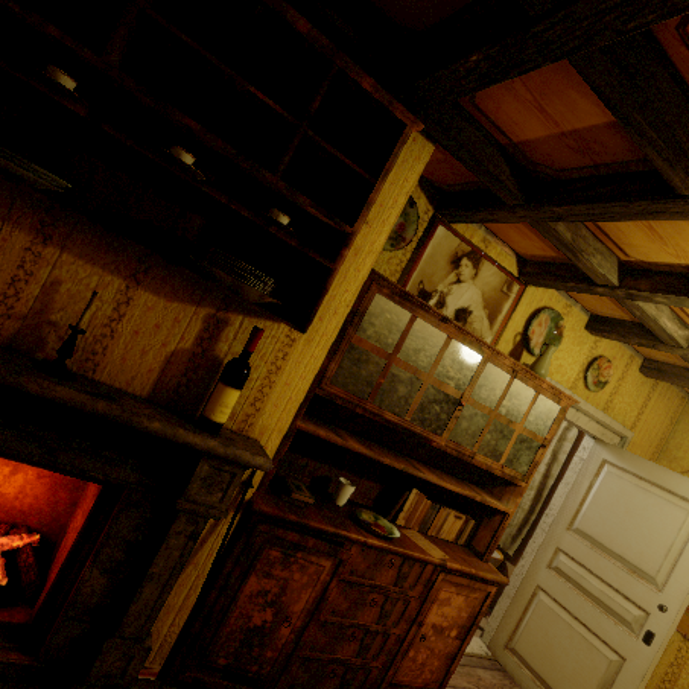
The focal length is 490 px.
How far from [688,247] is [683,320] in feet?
3.33

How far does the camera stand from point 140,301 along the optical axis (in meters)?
1.91

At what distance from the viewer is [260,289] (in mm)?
1826

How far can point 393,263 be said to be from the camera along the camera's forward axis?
2.98m

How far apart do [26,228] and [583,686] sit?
4462mm

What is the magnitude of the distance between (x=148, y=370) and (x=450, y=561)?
2.07 m

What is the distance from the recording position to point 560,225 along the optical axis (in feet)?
8.01

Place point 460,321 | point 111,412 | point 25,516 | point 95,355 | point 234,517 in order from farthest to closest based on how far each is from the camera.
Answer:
point 460,321 > point 25,516 > point 234,517 > point 95,355 > point 111,412

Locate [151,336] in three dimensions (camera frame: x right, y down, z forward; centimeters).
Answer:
(-77, -3, 196)

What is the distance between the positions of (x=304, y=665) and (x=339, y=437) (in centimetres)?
125

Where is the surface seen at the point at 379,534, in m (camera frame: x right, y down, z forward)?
(0.20, 1.07, 2.71)

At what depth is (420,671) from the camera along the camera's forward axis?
298 centimetres

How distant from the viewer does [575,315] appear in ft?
12.2

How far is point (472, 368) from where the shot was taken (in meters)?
2.74

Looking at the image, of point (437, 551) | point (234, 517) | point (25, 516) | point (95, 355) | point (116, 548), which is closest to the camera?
point (95, 355)

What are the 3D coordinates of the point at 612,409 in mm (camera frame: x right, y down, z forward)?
(2306, 565, 4151)

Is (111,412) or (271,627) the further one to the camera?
(271,627)

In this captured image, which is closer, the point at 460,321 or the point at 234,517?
the point at 234,517

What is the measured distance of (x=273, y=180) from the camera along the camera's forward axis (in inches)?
68.2

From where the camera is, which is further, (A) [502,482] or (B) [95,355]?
(A) [502,482]

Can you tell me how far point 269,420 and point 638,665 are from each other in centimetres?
320

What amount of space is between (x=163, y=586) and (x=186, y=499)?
1.36ft

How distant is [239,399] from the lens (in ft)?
7.09
